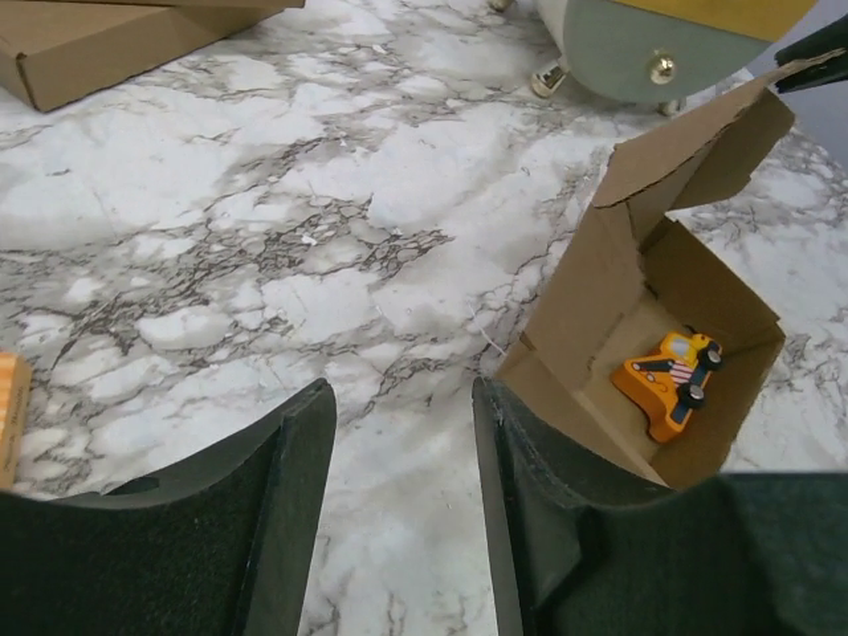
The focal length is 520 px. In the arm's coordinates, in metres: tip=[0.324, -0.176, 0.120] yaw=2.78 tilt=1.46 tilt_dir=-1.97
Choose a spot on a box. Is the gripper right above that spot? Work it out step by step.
Box: at (66, 52)
Where the gripper would land: (337, 489)
Offset right in the image: about -0.166 m
Offset up in the image: about 0.199 m
Image right, in the arm's axes = (cos(yaw), sin(yaw)) = (cos(2.78), sin(2.78)) = (-0.935, 0.354)
Image up, in the arm's axes = (-sin(yaw), cos(yaw)) = (-0.354, -0.935)
Move = offset right * image right + offset up * image up = -0.166 * (-0.935, 0.354) + 0.199 * (-0.354, -0.935) = (0.085, -0.245) m
Target = tip + move = (0.324, -0.176) + (0.085, -0.245) = (0.409, -0.421) m
Length of the move = sqrt(0.085^2 + (-0.245)^2) = 0.259 m
Lined up (within 0.02 m)? 0.259 >= 0.02, so no
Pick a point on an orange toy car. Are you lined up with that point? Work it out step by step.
Orange toy car: at (667, 380)
Where the gripper would land: (337, 489)
Offset right in the image: about 0.179 m
Offset up in the image: about 0.070 m
Image right, in the arm's axes = (cos(yaw), sin(yaw)) = (cos(2.78), sin(2.78)) = (-0.935, 0.354)
Image up, in the arm's axes = (-sin(yaw), cos(yaw)) = (-0.354, -0.935)
Move = offset right * image right + offset up * image up = 0.179 * (-0.935, 0.354) + 0.070 * (-0.354, -0.935) = (-0.192, -0.002) m
Target = tip + move = (0.324, -0.176) + (-0.192, -0.002) = (0.132, -0.178) m
Length of the move = sqrt((-0.192)^2 + (-0.002)^2) = 0.192 m
Lined up (within 0.02 m)? 0.192 >= 0.02, so no
